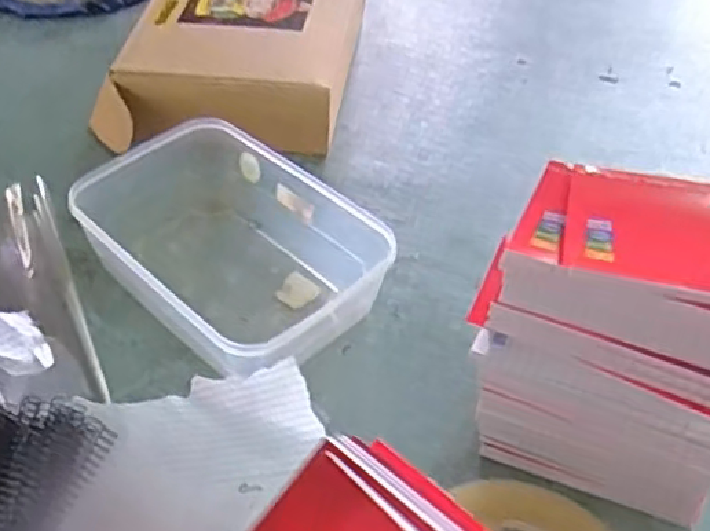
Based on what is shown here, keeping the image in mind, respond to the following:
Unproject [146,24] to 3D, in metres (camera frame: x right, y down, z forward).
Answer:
(-0.210, -0.241, 0.781)

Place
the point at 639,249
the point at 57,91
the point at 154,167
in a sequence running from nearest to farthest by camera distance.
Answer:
the point at 639,249
the point at 154,167
the point at 57,91

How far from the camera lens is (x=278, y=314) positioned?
23.62 inches

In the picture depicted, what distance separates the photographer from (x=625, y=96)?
0.85 m

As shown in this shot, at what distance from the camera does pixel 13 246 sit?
2.122ft

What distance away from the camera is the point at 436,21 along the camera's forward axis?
37.80 inches

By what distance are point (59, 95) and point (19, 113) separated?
47mm

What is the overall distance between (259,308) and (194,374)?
81 mm

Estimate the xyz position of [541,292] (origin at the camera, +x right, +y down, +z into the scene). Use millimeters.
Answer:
(92, 14, 404)

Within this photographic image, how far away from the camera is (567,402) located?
444 millimetres

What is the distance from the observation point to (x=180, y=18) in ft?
2.61

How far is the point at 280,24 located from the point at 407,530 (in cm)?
63.3

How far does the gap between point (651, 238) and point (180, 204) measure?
1.373 ft

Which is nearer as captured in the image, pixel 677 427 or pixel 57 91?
pixel 677 427

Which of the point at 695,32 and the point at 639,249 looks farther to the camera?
the point at 695,32

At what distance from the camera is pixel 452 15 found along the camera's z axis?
97.1cm

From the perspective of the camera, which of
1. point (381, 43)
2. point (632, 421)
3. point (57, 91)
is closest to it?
point (632, 421)

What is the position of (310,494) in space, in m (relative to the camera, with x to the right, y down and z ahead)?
(-0.017, 0.085, 0.285)

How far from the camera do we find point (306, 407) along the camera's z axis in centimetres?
50.8

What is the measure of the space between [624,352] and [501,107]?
1.544ft

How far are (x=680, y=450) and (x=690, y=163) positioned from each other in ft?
1.35

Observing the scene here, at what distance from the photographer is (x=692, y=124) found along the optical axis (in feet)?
2.64

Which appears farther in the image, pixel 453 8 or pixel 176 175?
pixel 453 8
